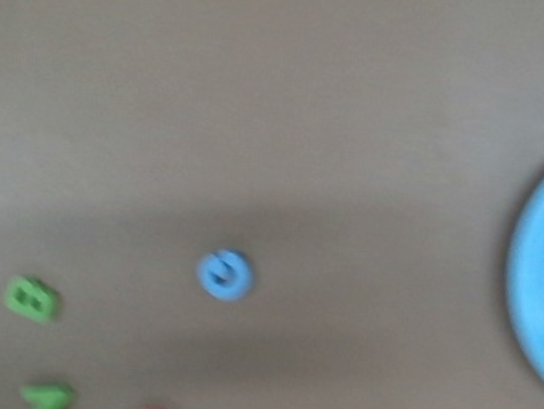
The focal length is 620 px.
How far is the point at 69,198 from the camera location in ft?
1.47

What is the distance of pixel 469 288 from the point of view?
1.282 ft

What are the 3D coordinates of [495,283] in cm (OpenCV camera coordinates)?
(14.6, 5.1, 38.7)

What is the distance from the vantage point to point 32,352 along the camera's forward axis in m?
0.46

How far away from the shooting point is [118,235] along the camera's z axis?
44.1 cm

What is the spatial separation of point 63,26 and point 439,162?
0.27 meters

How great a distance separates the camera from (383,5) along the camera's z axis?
1.315 feet

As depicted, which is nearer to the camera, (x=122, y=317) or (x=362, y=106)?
(x=362, y=106)

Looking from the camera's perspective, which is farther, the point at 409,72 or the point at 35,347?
the point at 35,347

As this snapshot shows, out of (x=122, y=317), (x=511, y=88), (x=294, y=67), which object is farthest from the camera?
(x=122, y=317)

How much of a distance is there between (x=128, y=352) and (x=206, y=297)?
7.0cm

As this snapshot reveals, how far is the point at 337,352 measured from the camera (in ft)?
1.34

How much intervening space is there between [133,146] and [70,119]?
4.7 cm

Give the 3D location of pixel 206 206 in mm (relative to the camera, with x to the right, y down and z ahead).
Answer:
(-43, 3, 428)

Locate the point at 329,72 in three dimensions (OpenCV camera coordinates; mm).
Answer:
(38, -84, 409)

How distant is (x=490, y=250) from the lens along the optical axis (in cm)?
38.8

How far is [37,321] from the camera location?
1.493 ft

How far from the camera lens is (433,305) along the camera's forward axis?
0.40m

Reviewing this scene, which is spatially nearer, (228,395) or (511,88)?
(511,88)

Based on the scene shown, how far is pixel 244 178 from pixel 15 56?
17.8 centimetres

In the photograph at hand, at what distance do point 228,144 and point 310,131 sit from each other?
55mm

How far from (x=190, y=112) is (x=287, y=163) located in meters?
0.07

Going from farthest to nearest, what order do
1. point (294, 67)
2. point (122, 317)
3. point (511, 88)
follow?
point (122, 317) > point (294, 67) > point (511, 88)
